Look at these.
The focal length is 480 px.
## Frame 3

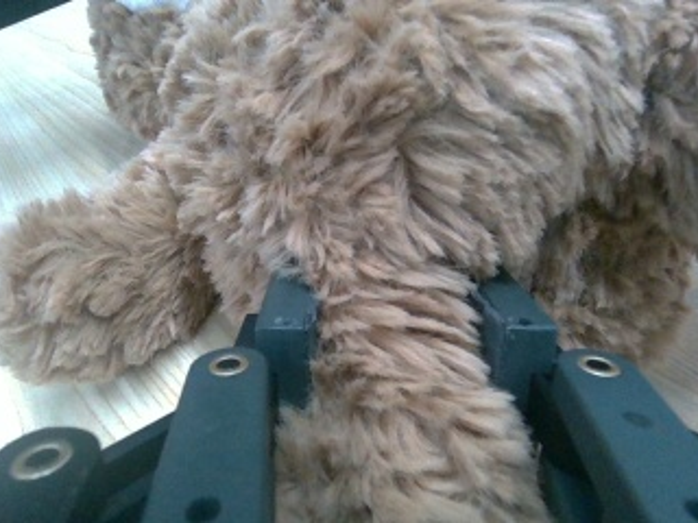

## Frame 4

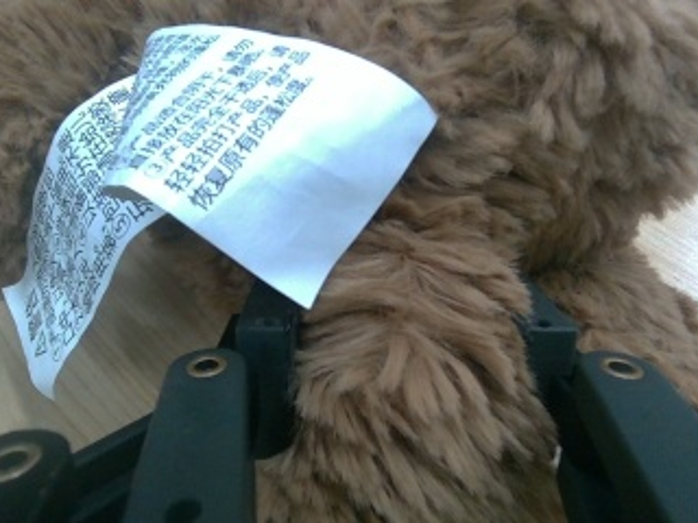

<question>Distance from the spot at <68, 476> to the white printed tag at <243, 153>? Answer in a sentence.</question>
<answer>The segment joining the white printed tag at <243, 153> and the spot at <68, 476> has a length of 5.1 centimeters.</answer>
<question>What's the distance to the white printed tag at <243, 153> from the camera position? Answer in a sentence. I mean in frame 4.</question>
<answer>Measured from the camera, the white printed tag at <243, 153> is 7.7 centimeters away.</answer>
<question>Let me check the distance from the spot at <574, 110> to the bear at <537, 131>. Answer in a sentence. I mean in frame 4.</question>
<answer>The distance from the spot at <574, 110> to the bear at <537, 131> is 0.7 centimeters.</answer>
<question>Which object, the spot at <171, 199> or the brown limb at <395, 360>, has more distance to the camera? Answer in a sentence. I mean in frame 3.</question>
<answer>Of the spot at <171, 199> and the brown limb at <395, 360>, the one farther from the camera is the spot at <171, 199>.</answer>
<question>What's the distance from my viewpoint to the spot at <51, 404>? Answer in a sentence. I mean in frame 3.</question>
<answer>The estimated depth of the spot at <51, 404> from the camera is 15.3 centimeters.</answer>
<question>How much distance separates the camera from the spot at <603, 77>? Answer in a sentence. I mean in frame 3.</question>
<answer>The spot at <603, 77> appears at a camera distance of 7.8 centimeters.</answer>
